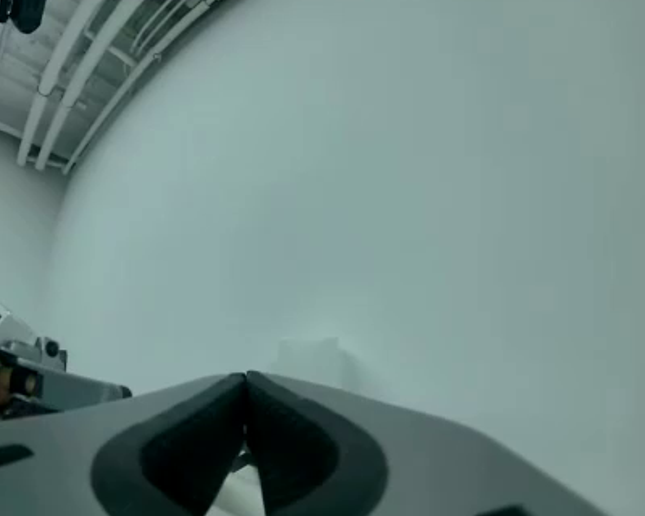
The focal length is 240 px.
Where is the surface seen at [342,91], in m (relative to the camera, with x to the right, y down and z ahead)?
(0.048, -0.274, 0.371)

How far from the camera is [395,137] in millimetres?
317

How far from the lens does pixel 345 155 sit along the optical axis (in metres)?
0.34

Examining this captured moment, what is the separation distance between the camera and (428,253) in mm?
273

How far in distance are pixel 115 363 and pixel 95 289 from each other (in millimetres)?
316

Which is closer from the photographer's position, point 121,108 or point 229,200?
point 229,200

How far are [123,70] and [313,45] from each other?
1666 mm

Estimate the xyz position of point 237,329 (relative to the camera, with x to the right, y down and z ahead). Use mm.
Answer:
(-121, 109, 338)

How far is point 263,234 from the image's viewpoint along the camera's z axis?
1.186 ft

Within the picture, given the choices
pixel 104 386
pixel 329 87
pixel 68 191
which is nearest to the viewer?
pixel 104 386

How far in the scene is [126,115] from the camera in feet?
3.03

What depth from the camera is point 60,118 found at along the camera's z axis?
852 mm

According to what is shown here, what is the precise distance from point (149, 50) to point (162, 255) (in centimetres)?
128.3

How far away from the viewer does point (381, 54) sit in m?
0.36

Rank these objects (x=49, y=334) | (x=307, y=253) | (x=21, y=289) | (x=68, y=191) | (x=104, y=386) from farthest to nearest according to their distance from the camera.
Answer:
(x=68, y=191), (x=21, y=289), (x=49, y=334), (x=307, y=253), (x=104, y=386)

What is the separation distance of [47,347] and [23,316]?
204.4 cm

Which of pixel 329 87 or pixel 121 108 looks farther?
pixel 121 108

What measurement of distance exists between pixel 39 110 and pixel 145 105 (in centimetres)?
99.3

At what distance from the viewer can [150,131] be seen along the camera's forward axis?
0.68 m

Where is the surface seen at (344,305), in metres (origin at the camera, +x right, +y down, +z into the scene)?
(0.027, 0.056, 0.294)

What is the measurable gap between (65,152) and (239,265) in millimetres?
2402

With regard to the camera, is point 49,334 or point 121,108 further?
point 121,108

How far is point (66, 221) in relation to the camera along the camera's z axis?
1.01 meters
